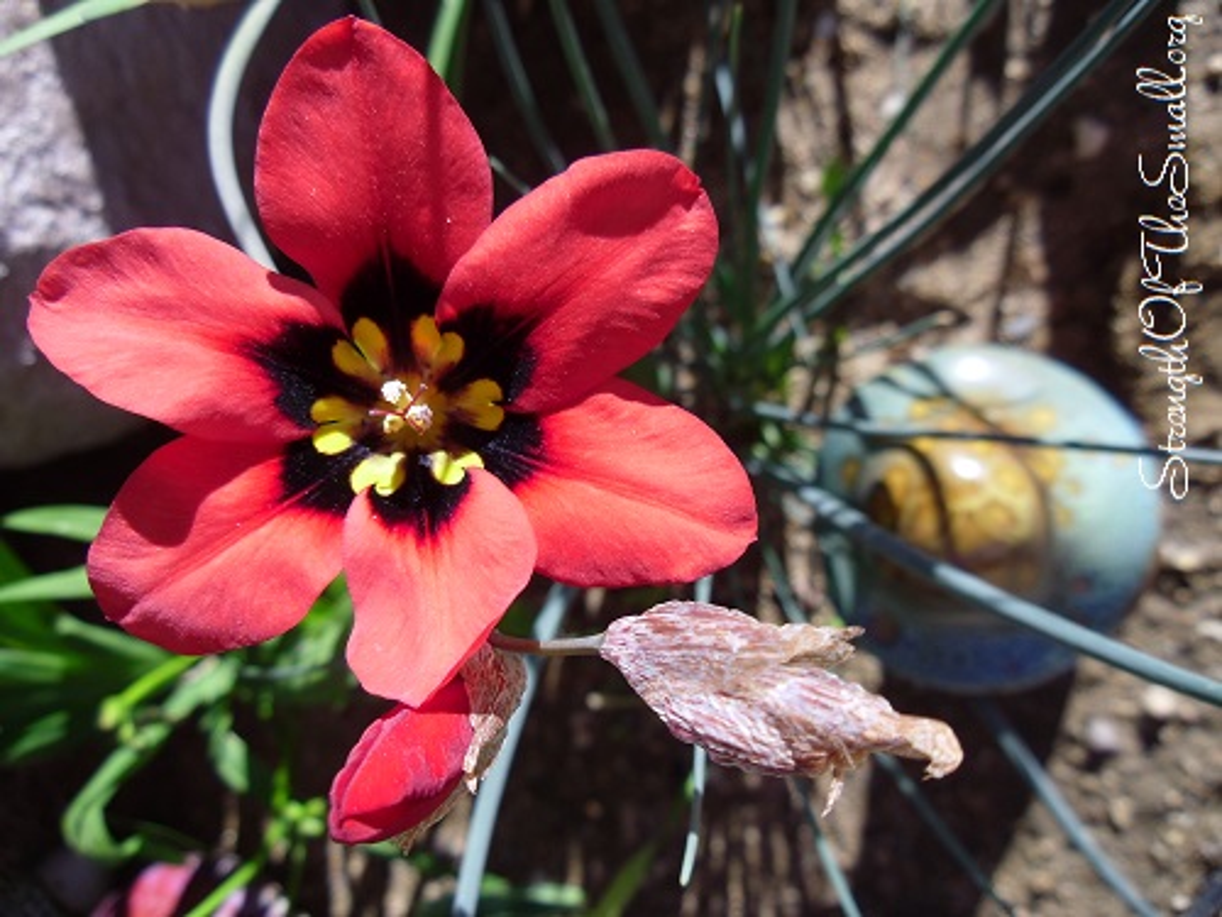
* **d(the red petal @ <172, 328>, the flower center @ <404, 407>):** 1 inch
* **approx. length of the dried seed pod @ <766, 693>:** 1 inch
